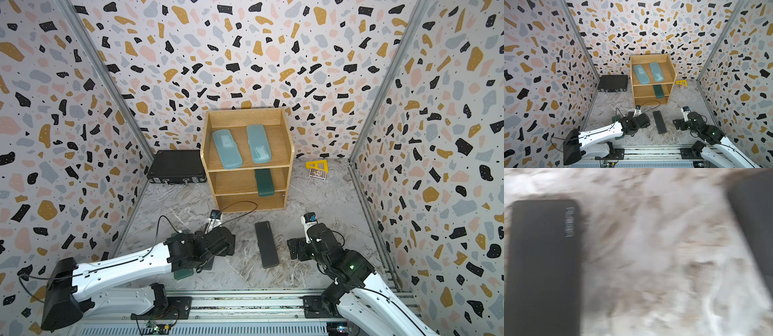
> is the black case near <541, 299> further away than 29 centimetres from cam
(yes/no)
no
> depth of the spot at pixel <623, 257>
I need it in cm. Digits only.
23.5
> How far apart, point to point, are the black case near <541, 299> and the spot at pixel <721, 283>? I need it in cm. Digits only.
17.4
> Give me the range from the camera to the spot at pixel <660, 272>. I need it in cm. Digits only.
23.9
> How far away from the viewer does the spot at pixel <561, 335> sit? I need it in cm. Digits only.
19.2
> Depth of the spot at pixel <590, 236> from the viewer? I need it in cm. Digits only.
23.3
